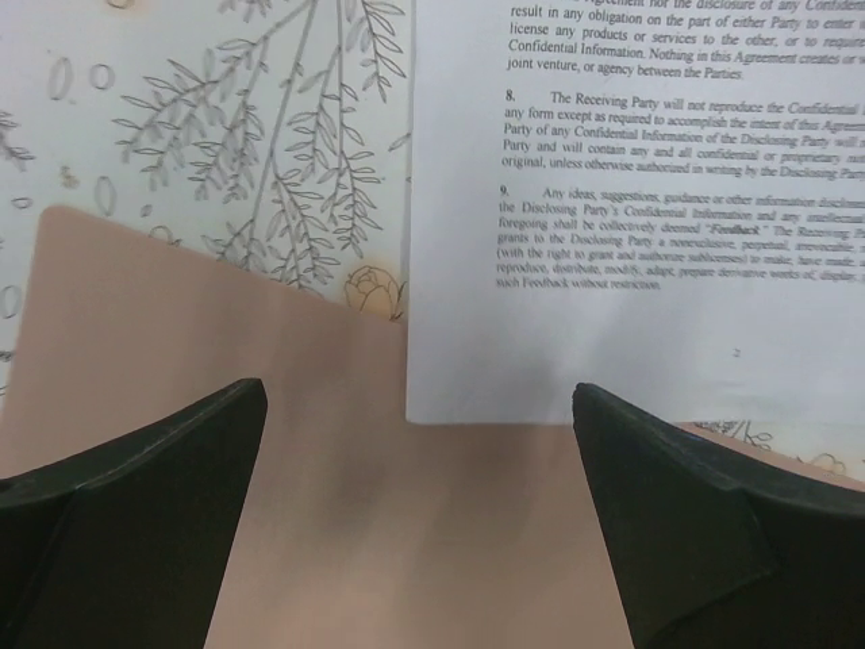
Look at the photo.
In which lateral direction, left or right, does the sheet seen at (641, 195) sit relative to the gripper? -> right
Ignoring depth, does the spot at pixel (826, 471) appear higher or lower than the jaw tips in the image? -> lower
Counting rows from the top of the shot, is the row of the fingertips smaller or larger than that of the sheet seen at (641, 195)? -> larger
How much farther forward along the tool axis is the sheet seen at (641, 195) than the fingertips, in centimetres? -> 4.9 centimeters
